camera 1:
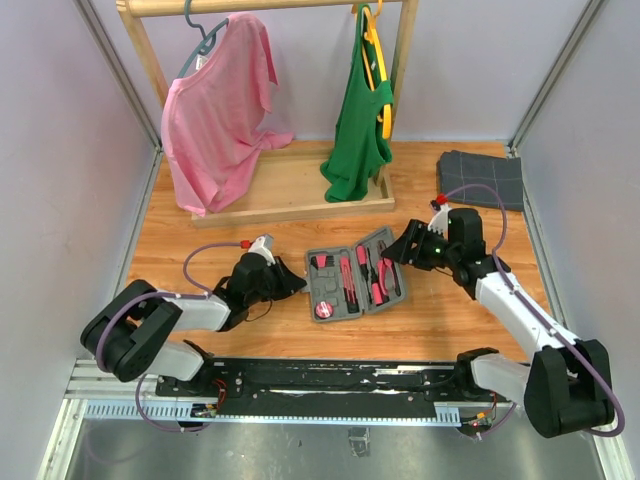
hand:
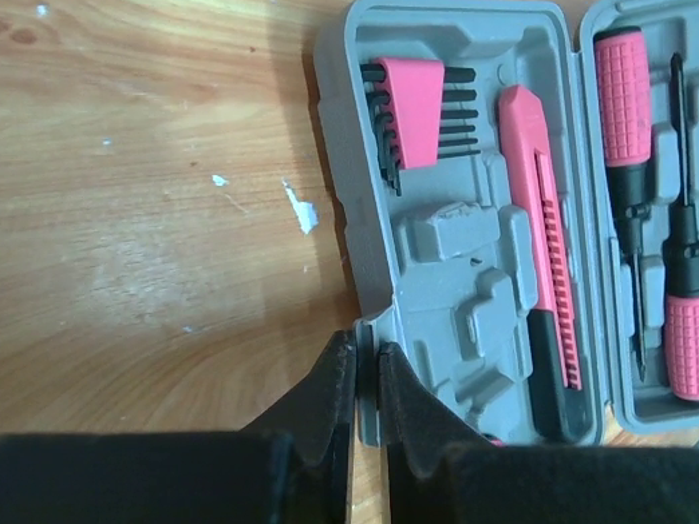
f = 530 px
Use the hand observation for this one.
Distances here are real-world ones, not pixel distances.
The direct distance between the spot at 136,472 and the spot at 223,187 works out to 11.6 cm.
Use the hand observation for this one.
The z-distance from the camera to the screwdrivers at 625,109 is 21.6 cm.
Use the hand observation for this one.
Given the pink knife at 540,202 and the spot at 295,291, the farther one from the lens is the pink knife at 540,202.
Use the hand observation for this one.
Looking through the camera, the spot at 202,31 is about 13.7 cm away.
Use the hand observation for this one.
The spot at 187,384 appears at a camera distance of 13.6 cm.
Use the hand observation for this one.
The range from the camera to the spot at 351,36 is 14.4 cm.
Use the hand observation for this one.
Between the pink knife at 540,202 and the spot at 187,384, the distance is 15.4 cm.
